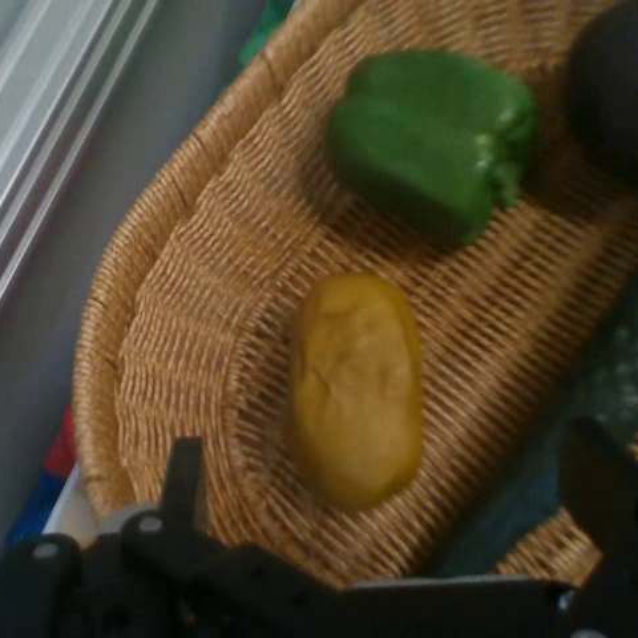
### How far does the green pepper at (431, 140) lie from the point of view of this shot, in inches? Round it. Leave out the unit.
13

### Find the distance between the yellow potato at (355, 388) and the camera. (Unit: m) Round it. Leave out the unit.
0.32

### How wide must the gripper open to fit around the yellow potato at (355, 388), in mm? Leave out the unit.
52

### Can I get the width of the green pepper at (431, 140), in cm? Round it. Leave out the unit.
8

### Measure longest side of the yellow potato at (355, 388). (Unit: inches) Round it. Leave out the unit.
4

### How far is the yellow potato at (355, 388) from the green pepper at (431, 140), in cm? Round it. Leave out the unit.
11

